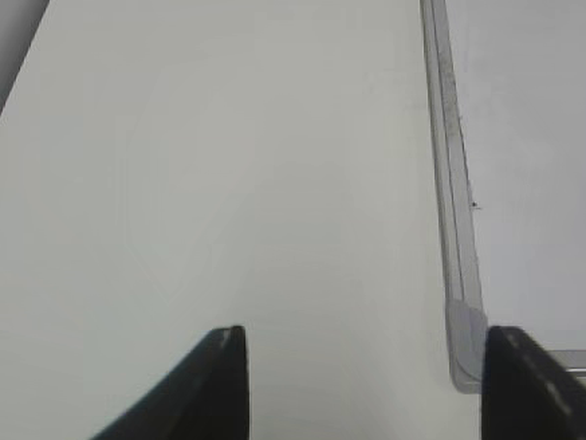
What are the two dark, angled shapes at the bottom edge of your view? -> Probably your gripper's fingers
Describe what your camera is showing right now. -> A plain, pale flat surface fills most of the view, with a grey strip with a rounded end piece running down the right side and two dark gripper fingers at the bottom.
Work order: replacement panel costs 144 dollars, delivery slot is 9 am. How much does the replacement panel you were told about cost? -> 144 dollars
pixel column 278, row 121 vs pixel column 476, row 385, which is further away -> pixel column 278, row 121
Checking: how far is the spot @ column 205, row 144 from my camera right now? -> around 0.483 m
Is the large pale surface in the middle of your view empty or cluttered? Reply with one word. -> Empty
